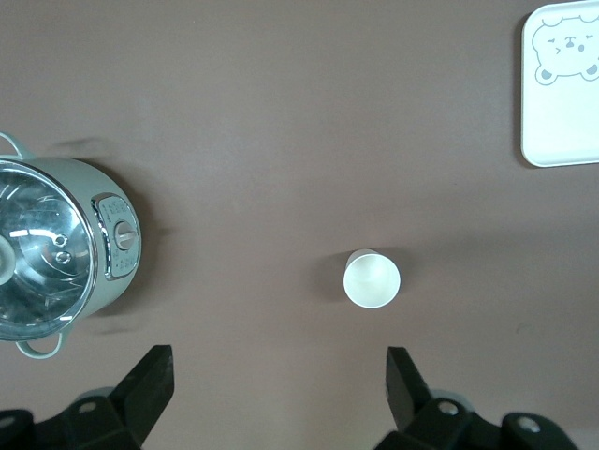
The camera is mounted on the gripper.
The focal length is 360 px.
(1) Left of the end effector or right of it, where's the cup at pixel (371,277)?
Solution: Right
(2) Going 20cm along the direction the fingers point: short of the cup at pixel (371,277) still?
Solution: Yes
